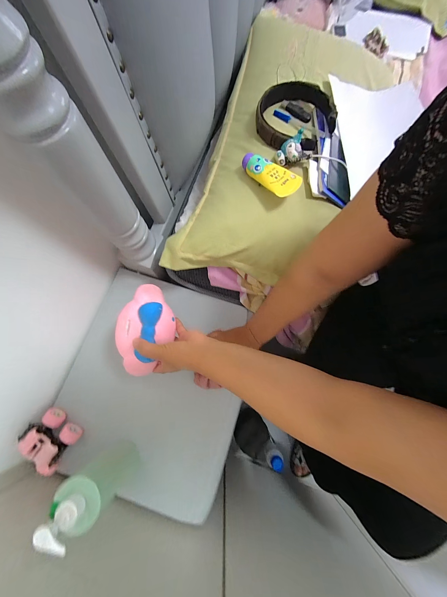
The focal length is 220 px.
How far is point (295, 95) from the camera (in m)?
0.407
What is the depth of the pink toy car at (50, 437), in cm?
41.9
